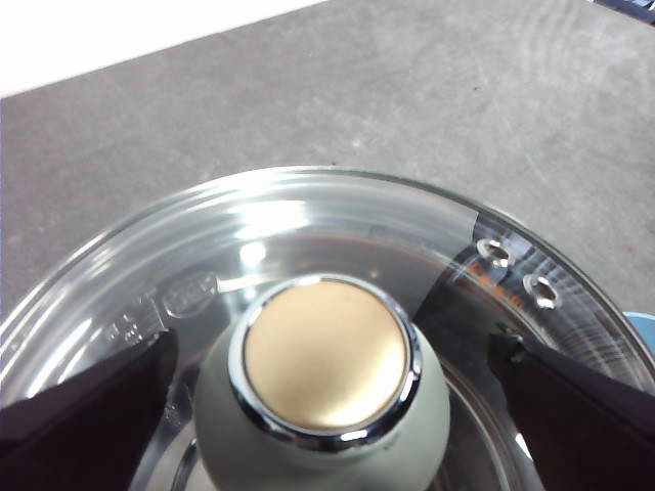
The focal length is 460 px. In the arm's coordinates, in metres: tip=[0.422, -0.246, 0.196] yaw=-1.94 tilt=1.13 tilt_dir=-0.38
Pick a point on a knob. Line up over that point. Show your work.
Knob: at (324, 353)
Spot straight below the gripper: (334, 340)
Gap right in the image: about -0.003 m
Gap up in the image: about -0.015 m
Image right, in the arm's axes = (cos(yaw), sin(yaw)) = (cos(-1.94), sin(-1.94)) = (-0.361, -0.933)
Image up, in the arm's axes = (-sin(yaw), cos(yaw)) = (0.933, -0.361)
Move = gap right * image right + gap up * image up = -0.003 * (-0.361, -0.933) + (-0.015) * (0.933, -0.361) = (-0.013, 0.008) m
Target = tip + move = (0.422, -0.246) + (-0.013, 0.008) = (0.409, -0.238) m
Length of the move = sqrt((-0.013)^2 + 0.008^2) = 0.015 m
Lined up to begin with (within 0.02 m)? 0.015 < 0.02, so yes
